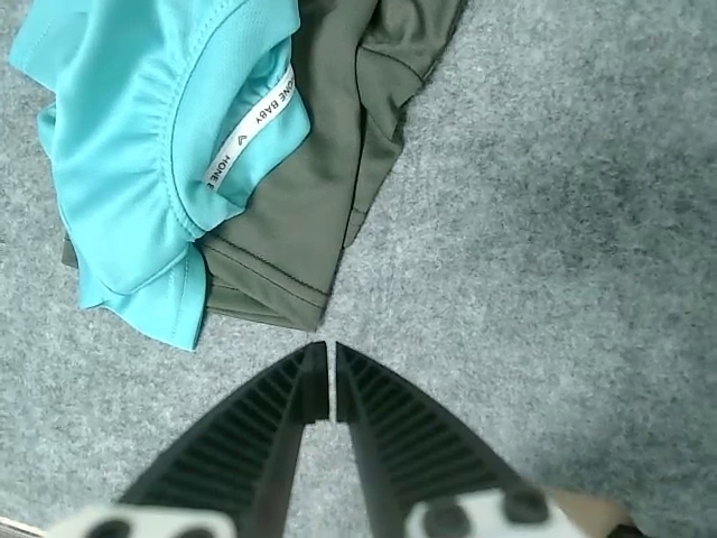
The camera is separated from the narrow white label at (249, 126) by 22.3 cm.
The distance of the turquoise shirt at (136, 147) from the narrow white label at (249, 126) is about 4.8 cm.
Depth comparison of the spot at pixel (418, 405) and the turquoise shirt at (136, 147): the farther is the turquoise shirt at (136, 147).
